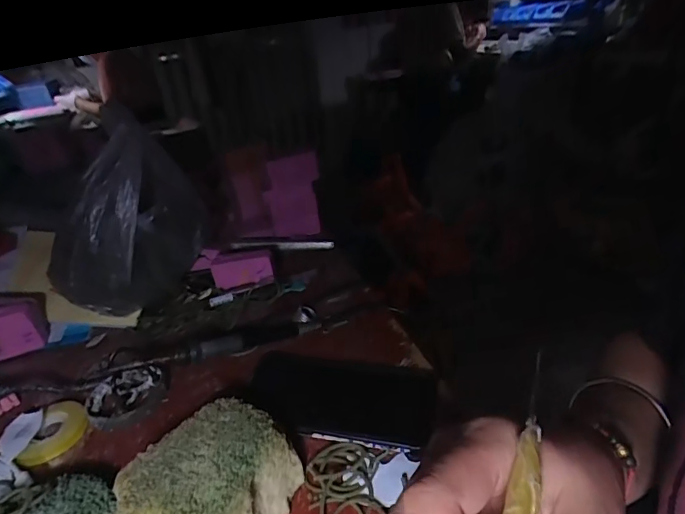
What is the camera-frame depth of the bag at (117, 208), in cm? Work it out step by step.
Opposite edges: (141, 124), (75, 305)
Physical size across the line of sight ~ 22.0 cm
Size in pixels = sqrt((141 - 75)**2 + (305 - 124)**2) = 193 px
Focal length ~ 450 px
Depth = focal length * physical size / size in pixels = 450 * 22.0 / 193 = 51.3 cm
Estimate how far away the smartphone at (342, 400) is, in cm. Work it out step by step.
Opposite edges: (249, 386), (435, 413)
Physical size across the line of sight ~ 15.7 cm
Size in pixels = sqrt((435 - 249)**2 + (413 - 386)**2) = 188 px
Depth = focal length * physical size / size in pixels = 450 * 15.7 / 188 = 37.6 cm
